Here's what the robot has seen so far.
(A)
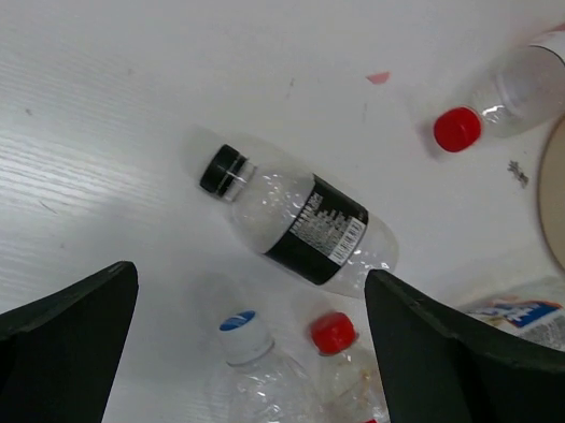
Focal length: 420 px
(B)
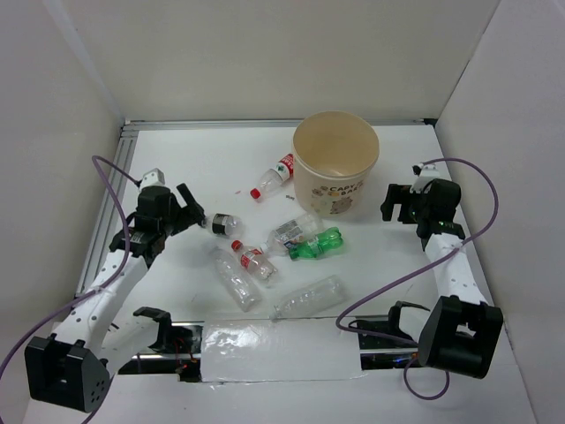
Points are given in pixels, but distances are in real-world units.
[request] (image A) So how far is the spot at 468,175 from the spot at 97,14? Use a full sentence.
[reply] The real-world distance between the spot at 468,175 and the spot at 97,14 is approximately 31.2 centimeters.
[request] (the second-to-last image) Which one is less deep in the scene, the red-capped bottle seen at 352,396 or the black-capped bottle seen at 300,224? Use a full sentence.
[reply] Between the red-capped bottle seen at 352,396 and the black-capped bottle seen at 300,224, the one more in the foreground is the black-capped bottle.
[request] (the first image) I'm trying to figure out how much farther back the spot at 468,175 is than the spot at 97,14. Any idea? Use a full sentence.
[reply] The spot at 468,175 is more remote from the camera than the spot at 97,14 by 11.6 centimeters.
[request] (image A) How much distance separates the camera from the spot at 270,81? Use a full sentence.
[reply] The range from the camera to the spot at 270,81 is 30.2 centimeters.
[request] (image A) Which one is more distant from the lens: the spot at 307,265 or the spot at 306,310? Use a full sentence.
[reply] Depth comparison of the spot at 307,265 and the spot at 306,310: the farther is the spot at 306,310.
